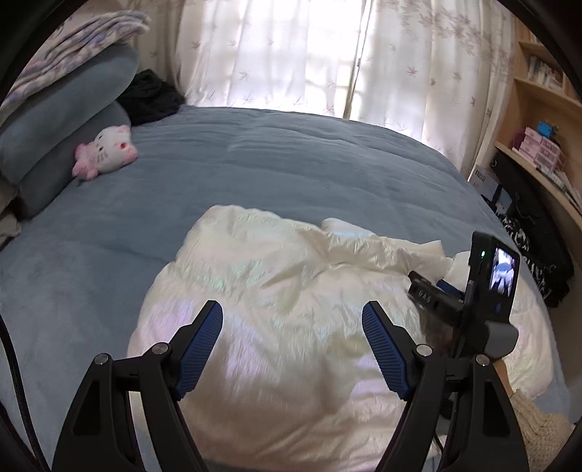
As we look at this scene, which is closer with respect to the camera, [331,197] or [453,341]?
[453,341]

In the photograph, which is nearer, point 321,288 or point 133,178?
point 321,288

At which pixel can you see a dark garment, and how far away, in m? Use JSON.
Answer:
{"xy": [151, 96], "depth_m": 0.781}

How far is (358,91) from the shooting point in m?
0.970

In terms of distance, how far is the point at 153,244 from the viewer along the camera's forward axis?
0.326 meters

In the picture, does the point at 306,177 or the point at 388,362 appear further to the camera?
the point at 306,177

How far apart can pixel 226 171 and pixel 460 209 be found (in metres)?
0.689

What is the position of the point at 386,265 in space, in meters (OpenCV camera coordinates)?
(0.127, 0.026, 0.279)

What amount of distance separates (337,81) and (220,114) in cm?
64.3

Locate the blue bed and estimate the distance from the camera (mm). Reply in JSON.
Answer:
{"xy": [291, 163], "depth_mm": 561}

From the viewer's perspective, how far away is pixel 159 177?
18.41 inches

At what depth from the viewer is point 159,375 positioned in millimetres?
57

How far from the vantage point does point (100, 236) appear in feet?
1.030

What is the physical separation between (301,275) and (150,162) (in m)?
0.571

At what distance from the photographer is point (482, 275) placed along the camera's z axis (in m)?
0.160

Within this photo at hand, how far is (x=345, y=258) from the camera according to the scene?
276 millimetres

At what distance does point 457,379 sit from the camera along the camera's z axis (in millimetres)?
54

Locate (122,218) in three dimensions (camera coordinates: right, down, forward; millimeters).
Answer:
(-345, -58, 359)

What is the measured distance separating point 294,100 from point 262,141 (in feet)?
2.068
